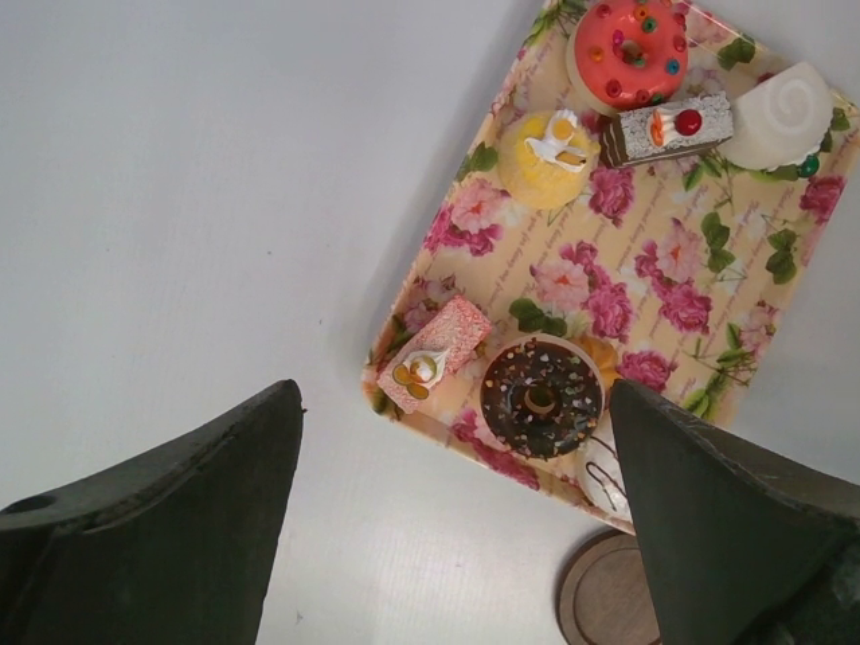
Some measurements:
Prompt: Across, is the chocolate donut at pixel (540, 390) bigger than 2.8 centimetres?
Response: Yes.

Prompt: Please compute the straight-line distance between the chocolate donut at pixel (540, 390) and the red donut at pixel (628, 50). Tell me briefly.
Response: It comes to 19.3 centimetres.

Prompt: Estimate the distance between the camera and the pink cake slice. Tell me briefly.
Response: Looks like 30.4 centimetres.

